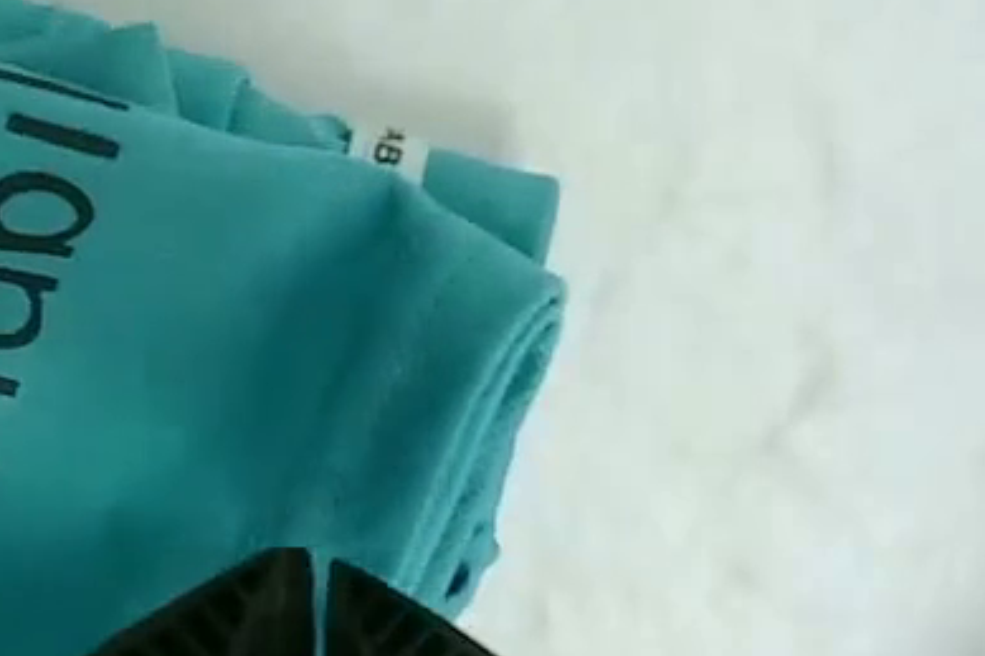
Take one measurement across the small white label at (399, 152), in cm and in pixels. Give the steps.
Physical span ≈ 1.1 cm
Opposite edges: (352, 131), (426, 164)
Apparent span = sqrt((426 - 352)^2 + (164 - 131)^2) = 81 px
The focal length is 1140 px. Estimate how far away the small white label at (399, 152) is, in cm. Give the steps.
Depth = focal length * physical span / apparent span = 1140 * 1.1 / 81 = 15.5 cm
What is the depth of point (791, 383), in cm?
16.5
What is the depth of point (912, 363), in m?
0.164
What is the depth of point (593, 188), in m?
0.159
